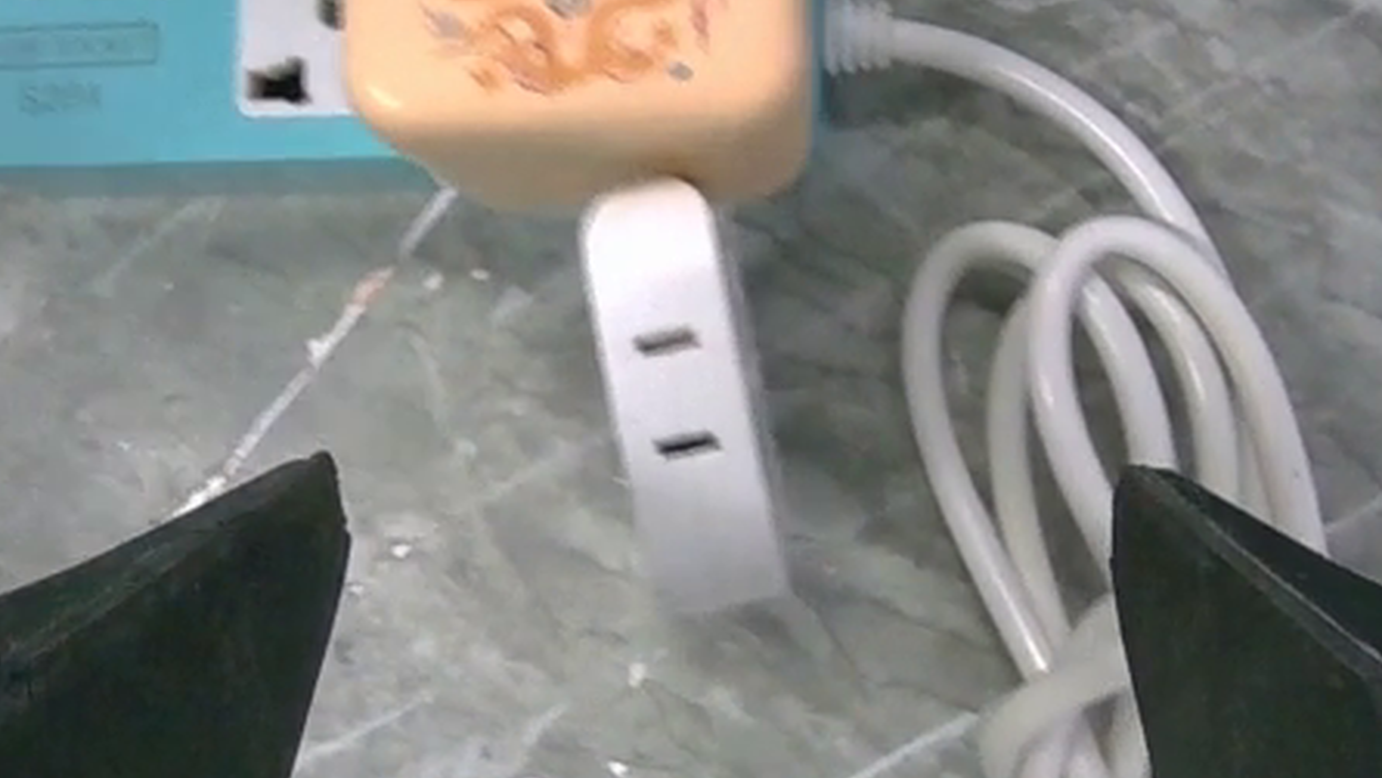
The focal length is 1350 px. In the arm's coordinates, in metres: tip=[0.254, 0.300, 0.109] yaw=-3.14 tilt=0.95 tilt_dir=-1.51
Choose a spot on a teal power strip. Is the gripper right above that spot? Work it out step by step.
Teal power strip: pixel (122, 48)
Going straight down, the gripper lands at: (743, 491)
Offset right in the picture ≈ -0.111 m
Offset up in the picture ≈ 0.072 m
Picture right, in the arm's axes = (cos(yaw), sin(yaw)) = (cos(-3.14), sin(-3.14)) = (-1.000, -0.002)
Picture up, in the arm's axes = (-sin(yaw), cos(yaw)) = (0.002, -1.000)
Move = offset right × picture right + offset up × picture up = -0.111 × (-1.000, -0.002) + 0.072 × (0.002, -1.000) = (0.111, -0.072) m
New position = tip + move = (0.254, 0.300) + (0.111, -0.072) = (0.365, 0.228) m
Length of the move = √(0.111² + (-0.072)²) = 0.132 m
Lined up (within 0.02 m)? 0.132 ≥ 0.02, so no
